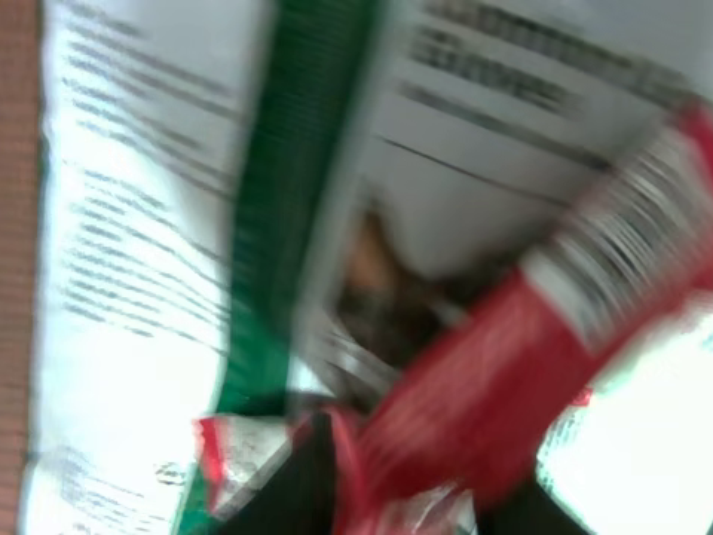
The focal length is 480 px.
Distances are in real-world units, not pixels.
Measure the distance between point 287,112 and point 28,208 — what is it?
0.246ft

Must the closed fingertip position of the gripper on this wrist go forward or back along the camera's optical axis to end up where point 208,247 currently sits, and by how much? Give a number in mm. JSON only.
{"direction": "forward", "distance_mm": 22}

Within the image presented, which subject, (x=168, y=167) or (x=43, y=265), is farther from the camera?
(x=43, y=265)

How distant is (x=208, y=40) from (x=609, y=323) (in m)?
0.10

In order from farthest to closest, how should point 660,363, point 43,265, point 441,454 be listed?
point 43,265, point 660,363, point 441,454

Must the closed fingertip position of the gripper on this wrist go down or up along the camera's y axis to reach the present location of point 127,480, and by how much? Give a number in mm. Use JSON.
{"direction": "down", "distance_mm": 34}

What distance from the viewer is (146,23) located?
11.0 centimetres

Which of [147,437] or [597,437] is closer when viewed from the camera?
[597,437]

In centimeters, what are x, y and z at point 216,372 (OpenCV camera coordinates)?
(-3.7, 2.8, 13.1)

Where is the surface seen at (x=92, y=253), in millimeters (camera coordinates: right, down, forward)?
(-69, -4, 132)

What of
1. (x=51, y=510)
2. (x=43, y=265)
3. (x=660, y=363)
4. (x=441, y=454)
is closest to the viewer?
(x=441, y=454)

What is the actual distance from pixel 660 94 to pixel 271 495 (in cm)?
11.0

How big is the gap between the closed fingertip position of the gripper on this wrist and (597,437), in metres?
0.05

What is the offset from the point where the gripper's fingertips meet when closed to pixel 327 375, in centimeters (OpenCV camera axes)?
(-1.4, -0.8, 2.3)

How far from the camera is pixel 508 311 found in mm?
72

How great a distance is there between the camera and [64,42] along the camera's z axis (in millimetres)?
113

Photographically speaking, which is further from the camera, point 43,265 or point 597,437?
point 43,265

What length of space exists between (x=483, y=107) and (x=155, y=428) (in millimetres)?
129

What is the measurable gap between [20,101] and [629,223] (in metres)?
0.14

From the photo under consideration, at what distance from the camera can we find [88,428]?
153 mm

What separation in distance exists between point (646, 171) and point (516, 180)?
0.097 ft

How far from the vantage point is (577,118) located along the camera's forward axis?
0.10 m

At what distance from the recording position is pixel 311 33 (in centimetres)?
10.0

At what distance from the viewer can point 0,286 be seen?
13.8 cm

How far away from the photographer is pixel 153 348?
0.459ft

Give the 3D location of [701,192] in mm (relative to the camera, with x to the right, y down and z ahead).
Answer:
(57, -12, 75)

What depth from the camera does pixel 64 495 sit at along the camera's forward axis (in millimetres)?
164
